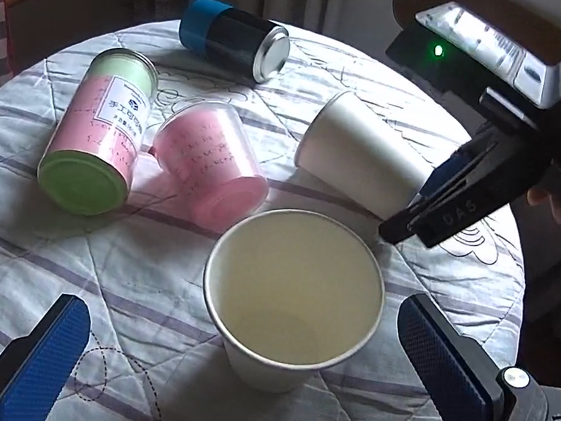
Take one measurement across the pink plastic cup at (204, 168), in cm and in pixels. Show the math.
Actual span ≈ 5.4 cm
Endpoints: (179, 185), (247, 142)
Span in the image = √((247 - 179)² + (185 - 142)²) = 80 px
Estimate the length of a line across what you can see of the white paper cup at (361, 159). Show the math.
Actual span ≈ 5.8 cm
Endpoints: (339, 191), (387, 125)
Span in the image = √((387 - 339)² + (191 - 125)²) = 82 px
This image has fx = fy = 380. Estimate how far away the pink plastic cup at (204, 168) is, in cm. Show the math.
Depth = focal length × actual span / span in the image = 380 × 5.4 / 80 = 25.6 cm
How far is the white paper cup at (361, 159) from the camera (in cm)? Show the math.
Depth = focal length × actual span / span in the image = 380 × 5.8 / 82 = 26.9 cm
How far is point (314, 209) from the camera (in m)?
0.281
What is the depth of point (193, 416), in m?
0.180
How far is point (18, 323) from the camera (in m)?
0.202
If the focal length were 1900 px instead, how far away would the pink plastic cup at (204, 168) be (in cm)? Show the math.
Depth = focal length × actual span / span in the image = 1900 × 5.4 / 80 = 128.2 cm
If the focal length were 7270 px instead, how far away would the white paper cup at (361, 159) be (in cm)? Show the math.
Depth = focal length × actual span / span in the image = 7270 × 5.8 / 82 = 514.2 cm
